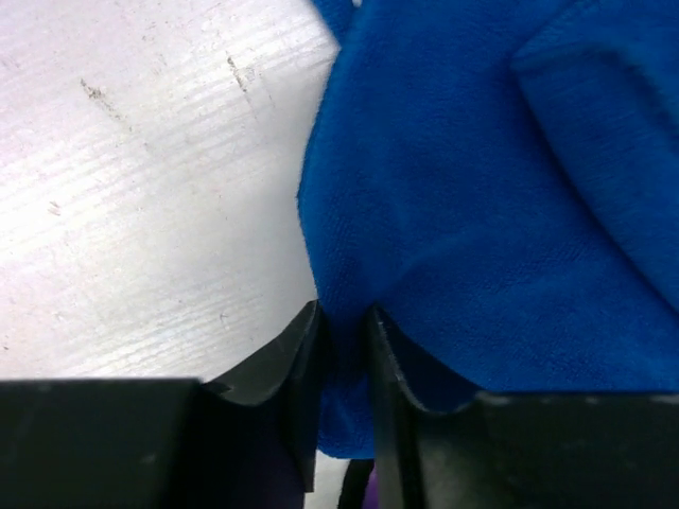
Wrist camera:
the blue towel seen at (477, 191) distance from viewpoint	14.1 cm
the spot at pixel (337, 414) range from camera	14.3 cm
camera range to the spot at pixel (596, 252)	14.8 cm
nearer item, the spot at pixel (314, 379) vs the spot at pixel (144, 317)	the spot at pixel (314, 379)
camera range to the spot at pixel (168, 118)	12.7 cm
measured depth of the spot at pixel (633, 363)	15.7 cm
